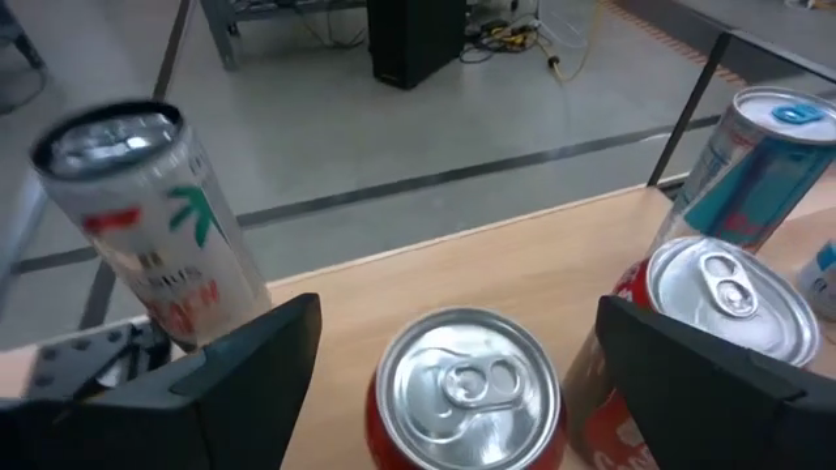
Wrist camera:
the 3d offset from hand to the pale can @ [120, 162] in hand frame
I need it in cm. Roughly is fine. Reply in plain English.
I'd say 12 cm left, 3 cm up and 6 cm forward.
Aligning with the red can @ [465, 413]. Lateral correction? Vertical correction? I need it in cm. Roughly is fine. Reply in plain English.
Jog 0 cm right and 3 cm down.
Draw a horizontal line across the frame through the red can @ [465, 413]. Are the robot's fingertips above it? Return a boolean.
True.
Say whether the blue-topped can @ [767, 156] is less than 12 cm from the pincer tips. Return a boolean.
false
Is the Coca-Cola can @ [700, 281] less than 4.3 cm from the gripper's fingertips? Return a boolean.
false
